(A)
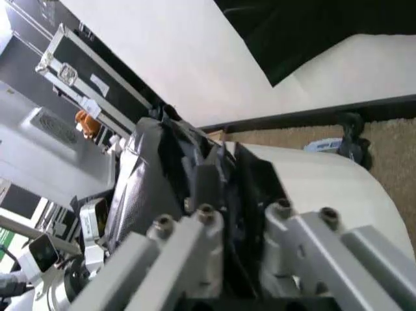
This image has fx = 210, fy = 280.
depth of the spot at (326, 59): 0.45 metres
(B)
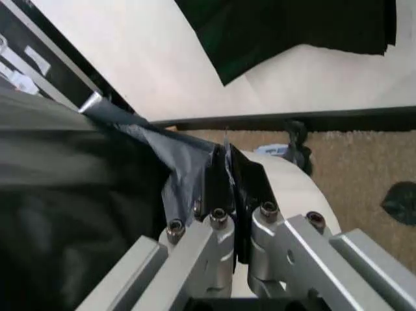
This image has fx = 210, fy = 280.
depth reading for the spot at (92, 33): 0.67 metres
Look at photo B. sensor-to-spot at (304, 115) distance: 0.52 metres
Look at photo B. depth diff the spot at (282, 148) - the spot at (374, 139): 0.13 metres
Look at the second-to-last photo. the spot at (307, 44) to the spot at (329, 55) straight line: 0.07 metres
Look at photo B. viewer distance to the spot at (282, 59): 0.44 metres
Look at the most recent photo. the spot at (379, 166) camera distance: 0.43 metres
